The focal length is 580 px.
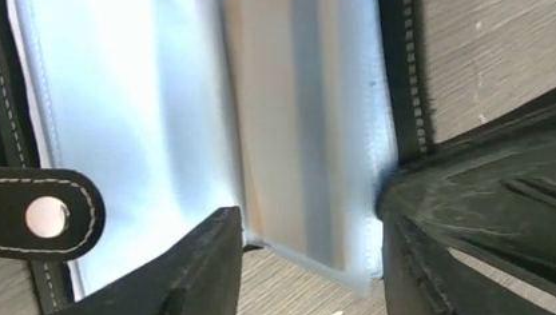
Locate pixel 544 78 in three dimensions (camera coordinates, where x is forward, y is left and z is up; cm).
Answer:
(35.8, -17.2, 5.1)

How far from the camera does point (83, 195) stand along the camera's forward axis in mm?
135

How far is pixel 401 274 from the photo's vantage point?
116 mm

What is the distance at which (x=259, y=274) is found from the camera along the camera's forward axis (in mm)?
226

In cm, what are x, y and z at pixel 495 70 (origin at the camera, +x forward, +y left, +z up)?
(31.9, -12.4, 5.0)

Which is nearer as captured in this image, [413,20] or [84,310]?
[84,310]

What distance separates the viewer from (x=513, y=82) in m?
0.334

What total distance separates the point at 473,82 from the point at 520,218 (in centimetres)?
16.4

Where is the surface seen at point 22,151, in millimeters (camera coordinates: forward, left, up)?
(163, 69, 2)

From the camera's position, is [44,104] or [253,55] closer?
[44,104]

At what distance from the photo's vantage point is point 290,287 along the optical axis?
0.237m

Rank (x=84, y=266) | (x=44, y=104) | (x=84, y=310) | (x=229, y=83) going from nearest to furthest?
(x=84, y=310) → (x=44, y=104) → (x=84, y=266) → (x=229, y=83)

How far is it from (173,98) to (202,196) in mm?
35

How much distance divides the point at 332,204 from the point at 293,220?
0.022 metres

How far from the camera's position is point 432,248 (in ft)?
0.364

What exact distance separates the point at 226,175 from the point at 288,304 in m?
0.068

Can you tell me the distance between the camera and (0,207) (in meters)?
0.138

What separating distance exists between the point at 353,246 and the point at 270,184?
0.040 meters

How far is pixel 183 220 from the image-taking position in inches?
7.69

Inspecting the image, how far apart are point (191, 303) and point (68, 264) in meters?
0.090

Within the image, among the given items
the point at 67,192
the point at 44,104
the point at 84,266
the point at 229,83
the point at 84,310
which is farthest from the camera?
the point at 229,83

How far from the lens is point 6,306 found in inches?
6.57

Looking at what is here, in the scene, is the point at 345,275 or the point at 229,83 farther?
the point at 229,83
